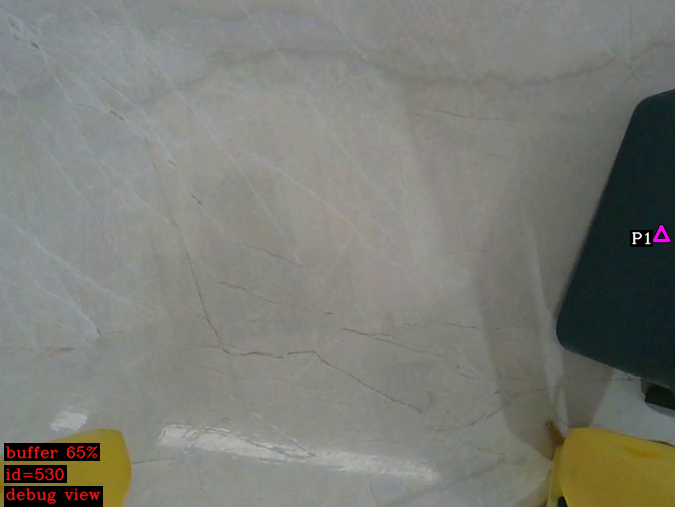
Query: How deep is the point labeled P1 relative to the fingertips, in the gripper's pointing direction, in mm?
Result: 95mm
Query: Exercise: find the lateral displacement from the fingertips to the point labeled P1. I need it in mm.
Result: right by 122mm
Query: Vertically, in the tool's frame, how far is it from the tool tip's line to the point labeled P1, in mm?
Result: up by 13mm
